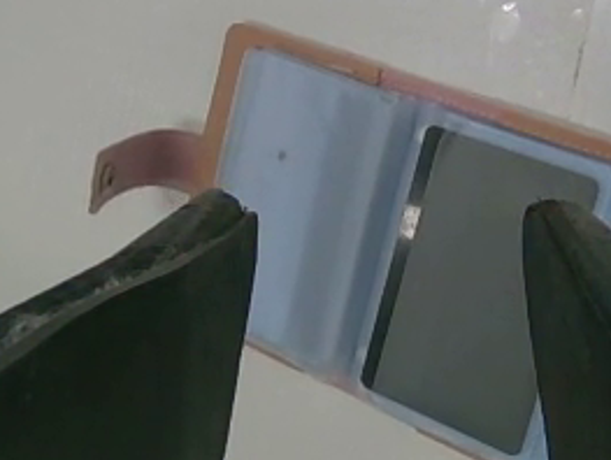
Is it the case that the point at (89,45) lies farther from the camera than the point at (486,131)? Return a boolean.
Answer: True
Is it the case that the point at (489,347) lies farther from the camera than the point at (45,384)? Return a boolean.
Answer: True
Is it the case that the point at (349,442) lies farther from the camera than the point at (226,286)? Return a boolean.
Answer: True
Does the point at (317,156) fall at a range of less than 37 centimetres from the camera? Return a boolean.
Answer: True
